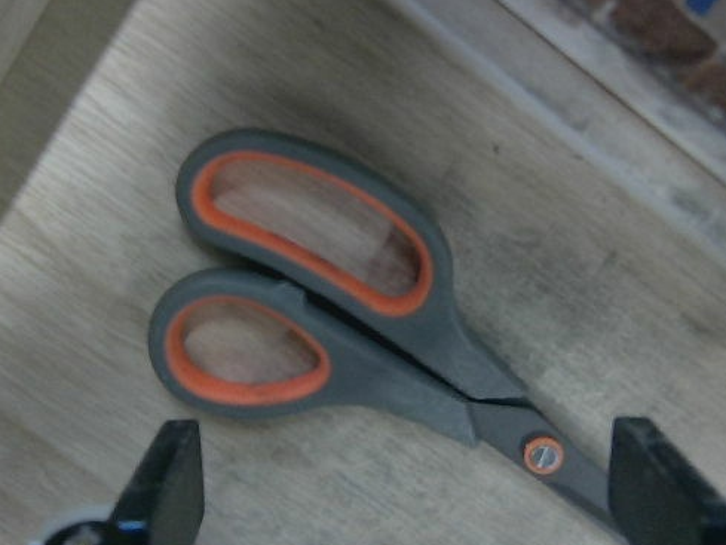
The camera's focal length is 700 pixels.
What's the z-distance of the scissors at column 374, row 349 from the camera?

180 millimeters.

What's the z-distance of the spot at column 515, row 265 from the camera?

183 millimeters.

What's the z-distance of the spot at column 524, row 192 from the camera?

178 millimeters.

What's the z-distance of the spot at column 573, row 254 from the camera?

182 millimeters.

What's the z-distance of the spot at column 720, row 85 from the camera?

104 millimeters.

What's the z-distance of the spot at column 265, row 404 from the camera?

185 millimeters.

